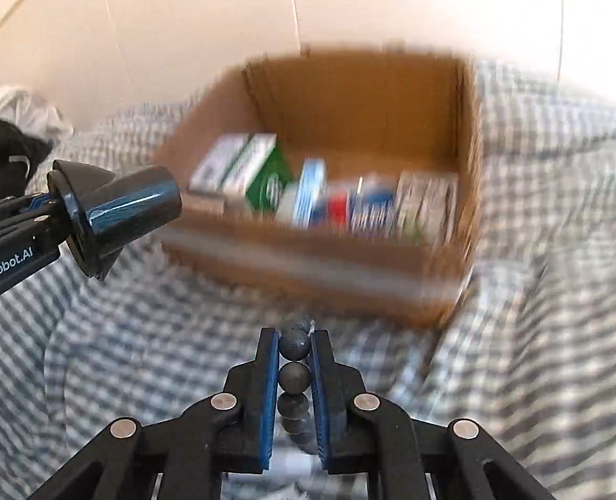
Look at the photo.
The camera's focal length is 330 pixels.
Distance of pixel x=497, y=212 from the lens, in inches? Approximately 12.1 inches.
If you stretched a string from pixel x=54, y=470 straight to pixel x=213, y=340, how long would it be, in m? Approximately 0.220 meters.
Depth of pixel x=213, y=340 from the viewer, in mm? Approximately 292 millimeters.
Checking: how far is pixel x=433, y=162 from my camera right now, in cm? Approximately 36.9 centimeters.
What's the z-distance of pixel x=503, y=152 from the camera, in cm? Approximately 31.4 centimeters.
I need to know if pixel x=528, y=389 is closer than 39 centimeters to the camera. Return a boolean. True
